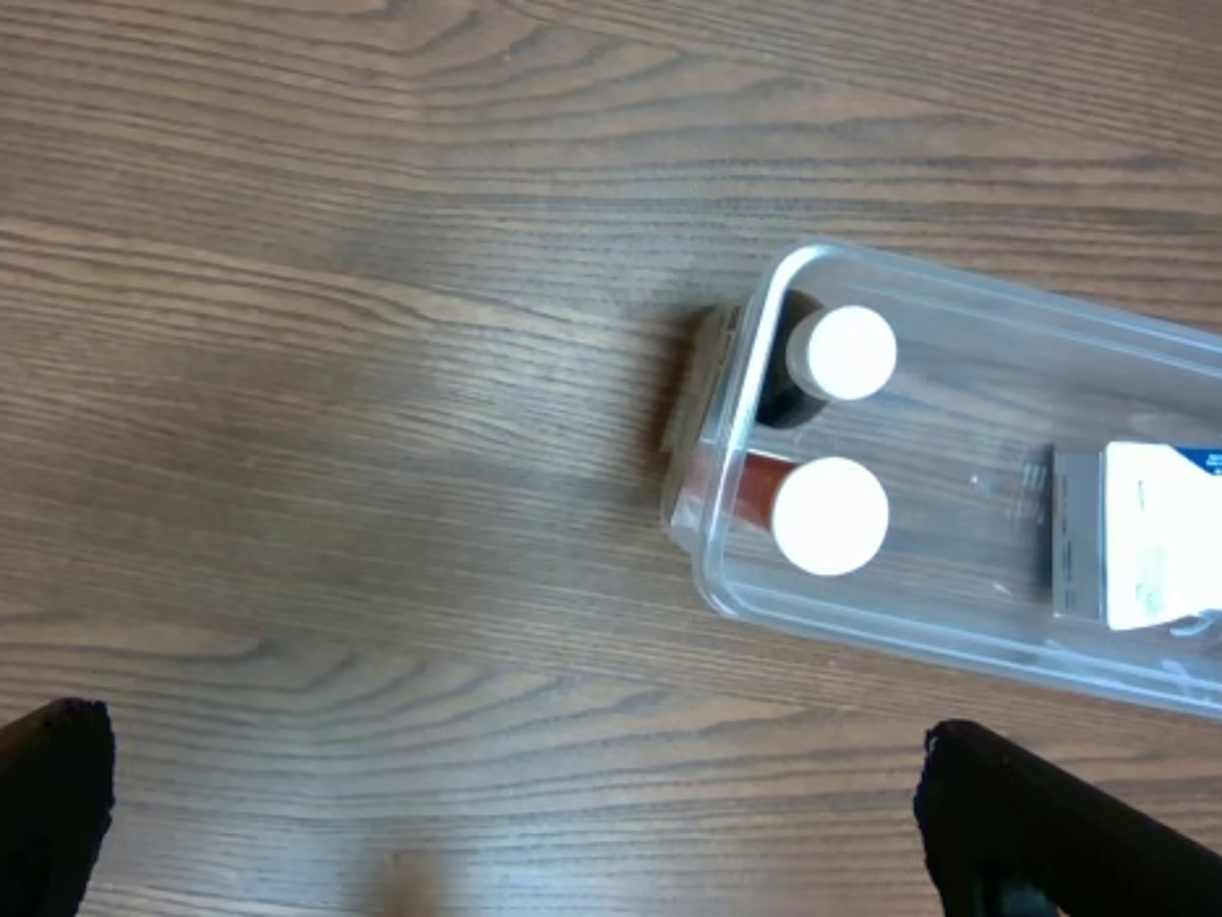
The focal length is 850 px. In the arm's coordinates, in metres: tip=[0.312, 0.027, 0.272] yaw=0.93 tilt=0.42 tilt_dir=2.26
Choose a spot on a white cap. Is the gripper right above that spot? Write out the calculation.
White cap: at (831, 513)
Spot straight below the gripper: (443, 494)
Gap right in the picture: about 0.108 m
Gap up in the picture: about 0.009 m (as if seen from straight overhead; perspective puts the point's pixel below the landing spot)
Picture right, in the arm's axes = (cos(yaw), sin(yaw)) = (cos(0.93), sin(0.93)) = (0.598, 0.802)
Picture up, in the arm's axes = (-sin(yaw), cos(yaw)) = (-0.802, 0.598)
Move = gap right * picture right + gap up * picture up = 0.108 * (0.598, 0.802) + 0.009 * (-0.802, 0.598) = (0.057, 0.092) m
Target = tip + move = (0.312, 0.027) + (0.057, 0.092) = (0.369, 0.119) m
Distance to move = sqrt(0.057^2 + 0.092^2) = 0.108 m
Lined up (within 0.02 m)? 0.108 >= 0.02, so no
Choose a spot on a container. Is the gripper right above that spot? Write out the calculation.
Container: at (1040, 372)
Spot straight below the gripper: (443, 494)
Gap right in the picture: about 0.279 m
Gap up in the picture: about 0.056 m
Picture right, in the arm's axes = (cos(yaw), sin(yaw)) = (cos(0.93), sin(0.93)) = (0.598, 0.802)
Picture up, in the arm's axes = (-sin(yaw), cos(yaw)) = (-0.802, 0.598)
Move = gap right * picture right + gap up * picture up = 0.279 * (0.598, 0.802) + 0.056 * (-0.802, 0.598) = (0.122, 0.257) m
Target = tip + move = (0.312, 0.027) + (0.122, 0.257) = (0.434, 0.284) m
Distance to move = sqrt(0.122^2 + 0.257^2) = 0.284 m
Lined up (within 0.02 m)? 0.284 >= 0.02, so no
